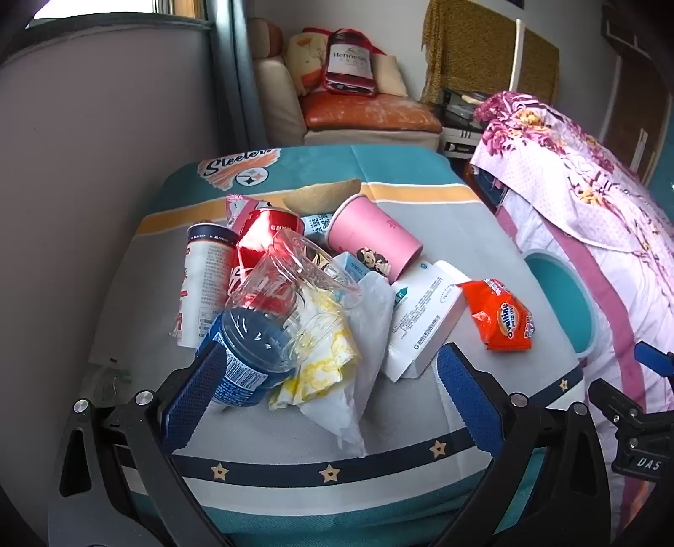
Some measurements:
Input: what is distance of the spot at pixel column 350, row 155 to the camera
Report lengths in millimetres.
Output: Approximately 500 mm
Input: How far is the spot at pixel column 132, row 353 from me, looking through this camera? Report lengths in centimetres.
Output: Approximately 22.3 cm
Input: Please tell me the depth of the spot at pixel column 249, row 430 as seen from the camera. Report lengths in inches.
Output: Approximately 7.1 in
